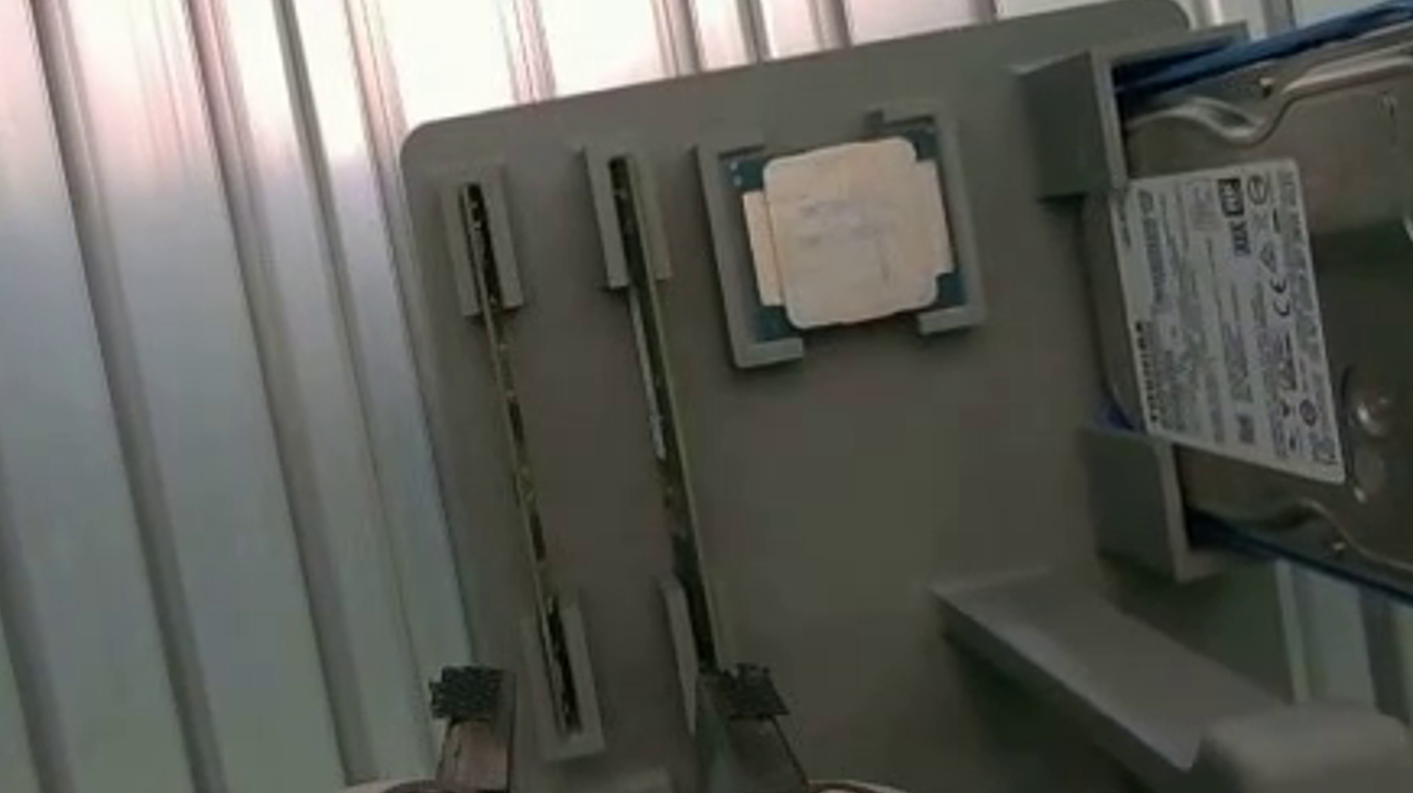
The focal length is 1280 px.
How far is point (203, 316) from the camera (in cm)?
33.5
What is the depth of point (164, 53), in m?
0.333
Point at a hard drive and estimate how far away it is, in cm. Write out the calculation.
Location: (1391, 446)
Edge pixels: (1302, 53), (1366, 576)
Span in the image = sqrt((1366 - 1302)^2 + (576 - 53)^2) = 527 px
Actual span ≈ 9.8 cm
Depth = focal length * actual span / span in the image = 1280 * 9.8 / 527 = 23.8 cm
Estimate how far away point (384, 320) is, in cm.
33.6
